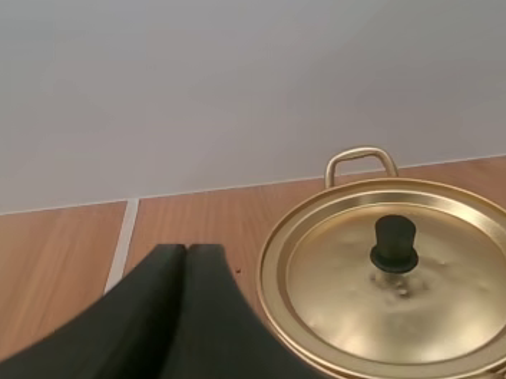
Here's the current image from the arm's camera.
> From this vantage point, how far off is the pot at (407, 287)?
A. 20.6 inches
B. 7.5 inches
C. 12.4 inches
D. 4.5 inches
C
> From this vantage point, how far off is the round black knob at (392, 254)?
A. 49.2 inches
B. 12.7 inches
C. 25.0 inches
B
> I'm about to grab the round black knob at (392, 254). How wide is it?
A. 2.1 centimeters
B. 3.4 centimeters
A
